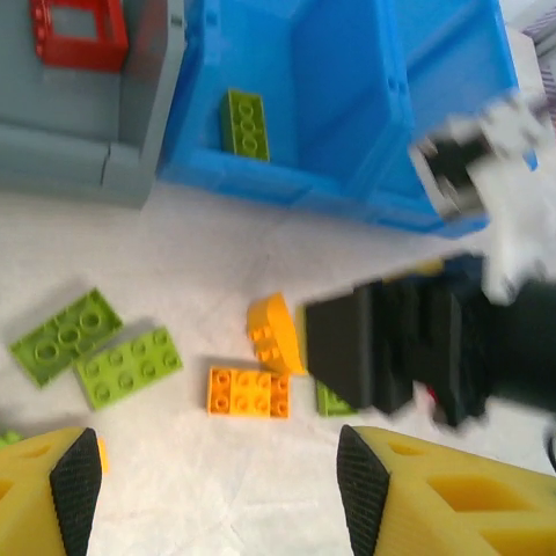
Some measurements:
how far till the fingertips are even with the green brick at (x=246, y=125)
~32.6 cm
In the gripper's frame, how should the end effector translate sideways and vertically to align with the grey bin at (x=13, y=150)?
left: 11.4 cm, up: 2.6 cm
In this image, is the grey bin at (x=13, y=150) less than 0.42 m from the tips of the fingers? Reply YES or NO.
YES
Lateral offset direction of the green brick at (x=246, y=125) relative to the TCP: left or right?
right
